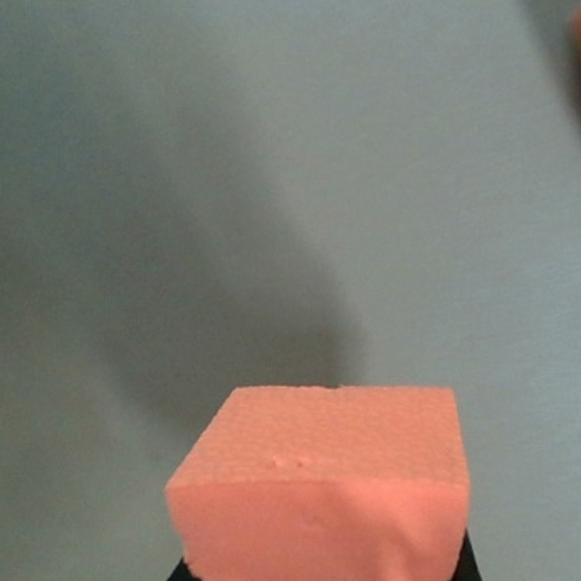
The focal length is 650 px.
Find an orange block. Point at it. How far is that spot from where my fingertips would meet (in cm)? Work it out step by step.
Where the fingertips would meet: at (333, 548), depth ~ 16.4 cm
Orange block: at (318, 501), depth ~ 12.6 cm
Forward = object depth - fingertip depth = 12.6 - 16.4 = -3.8 cm
Right of the fingertips ~ 0.0 cm
Down from the fingertips ~ -2.3 cm
Straight-line distance = sqrt(forward**2 + right**2 + down**2) = sqrt((-3.8)**2 + 0.0**2 + (-2.3)**2) = 4.4 cm
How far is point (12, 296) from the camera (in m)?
0.243
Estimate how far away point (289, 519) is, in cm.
12.6
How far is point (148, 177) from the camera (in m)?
0.237
